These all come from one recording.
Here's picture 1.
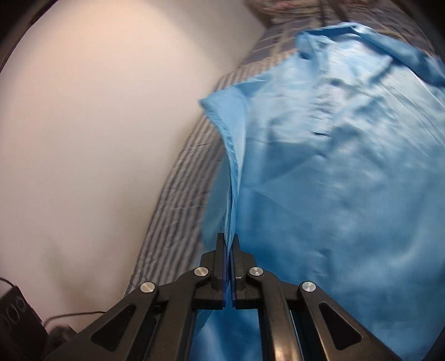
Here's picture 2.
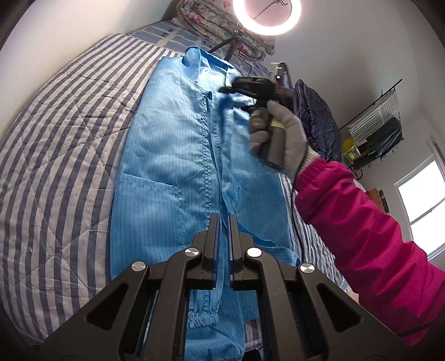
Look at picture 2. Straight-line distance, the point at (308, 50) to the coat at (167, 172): 1.90 m.
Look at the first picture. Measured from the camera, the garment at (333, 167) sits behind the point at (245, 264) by 0.05 m.
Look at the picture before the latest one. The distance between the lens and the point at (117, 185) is 0.32 m.
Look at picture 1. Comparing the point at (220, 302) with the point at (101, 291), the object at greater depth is the point at (101, 291).
